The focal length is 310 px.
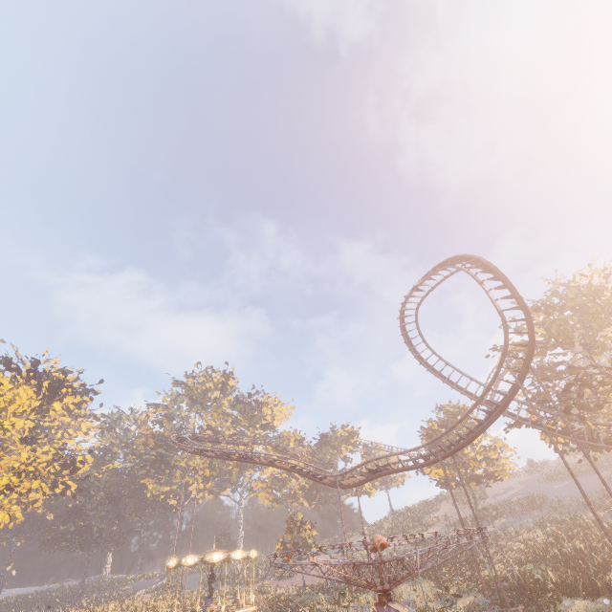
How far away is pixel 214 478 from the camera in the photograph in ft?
197

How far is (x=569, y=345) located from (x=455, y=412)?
18921 mm

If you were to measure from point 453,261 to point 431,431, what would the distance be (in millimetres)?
27141

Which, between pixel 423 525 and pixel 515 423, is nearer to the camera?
pixel 515 423

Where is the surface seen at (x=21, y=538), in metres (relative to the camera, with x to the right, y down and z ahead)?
(-55.08, 45.09, 59.25)

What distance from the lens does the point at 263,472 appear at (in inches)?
2741

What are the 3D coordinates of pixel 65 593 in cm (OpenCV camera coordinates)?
(-4298, 5135, 5469)

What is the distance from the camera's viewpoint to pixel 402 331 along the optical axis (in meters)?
31.3

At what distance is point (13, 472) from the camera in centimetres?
2748

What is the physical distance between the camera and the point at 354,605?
16562mm

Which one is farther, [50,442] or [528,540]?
[50,442]

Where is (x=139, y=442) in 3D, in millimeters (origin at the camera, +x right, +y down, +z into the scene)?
(-31083, 25383, 57000)

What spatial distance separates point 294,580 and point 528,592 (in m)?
34.8

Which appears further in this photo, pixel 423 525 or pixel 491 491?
pixel 491 491

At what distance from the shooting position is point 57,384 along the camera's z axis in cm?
4531

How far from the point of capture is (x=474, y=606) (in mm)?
21422

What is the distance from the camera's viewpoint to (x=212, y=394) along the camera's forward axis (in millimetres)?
71812

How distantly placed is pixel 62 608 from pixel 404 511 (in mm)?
60736

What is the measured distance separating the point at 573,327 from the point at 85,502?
78.6 meters

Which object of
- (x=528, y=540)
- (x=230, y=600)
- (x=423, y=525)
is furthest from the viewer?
(x=423, y=525)

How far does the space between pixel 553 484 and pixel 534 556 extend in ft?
106

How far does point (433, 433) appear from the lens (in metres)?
41.8

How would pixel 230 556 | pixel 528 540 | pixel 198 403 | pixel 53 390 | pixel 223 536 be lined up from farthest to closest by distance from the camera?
pixel 198 403, pixel 223 536, pixel 53 390, pixel 528 540, pixel 230 556
